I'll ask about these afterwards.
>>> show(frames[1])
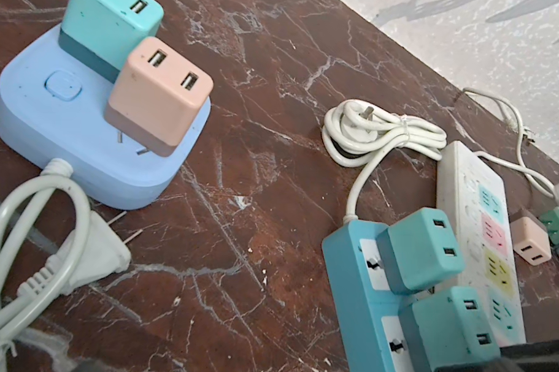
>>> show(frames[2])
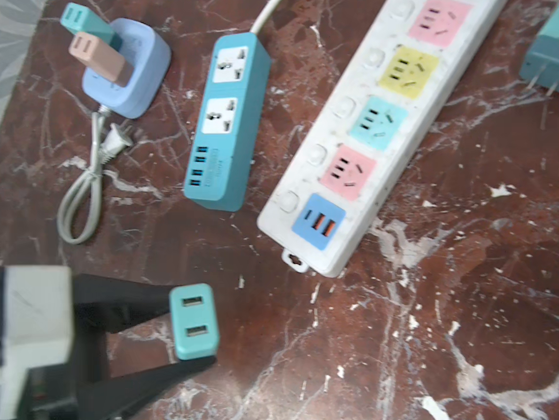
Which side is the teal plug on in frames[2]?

left

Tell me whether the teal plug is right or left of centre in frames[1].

right

